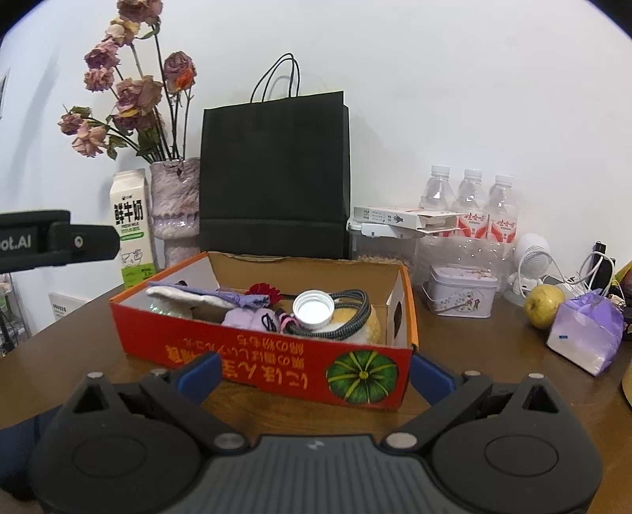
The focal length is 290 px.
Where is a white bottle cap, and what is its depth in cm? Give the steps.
Location: (313, 309)
Opposite edges: (294, 300), (332, 317)
Apparent span = sqrt((332 - 294)**2 + (317 - 300)**2) = 42 px
Real span ~ 4.4 cm
Distance from the camera = focal length * real span / apparent span = 290 * 4.4 / 42 = 30.4 cm
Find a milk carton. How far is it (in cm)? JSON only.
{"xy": [131, 227], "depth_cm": 46.5}
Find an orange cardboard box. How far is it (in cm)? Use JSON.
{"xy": [261, 358], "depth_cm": 24.5}
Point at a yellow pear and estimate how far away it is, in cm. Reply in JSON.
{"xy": [544, 306], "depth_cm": 33.1}
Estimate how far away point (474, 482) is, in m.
0.039
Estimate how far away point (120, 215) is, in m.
0.448
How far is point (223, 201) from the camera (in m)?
0.460
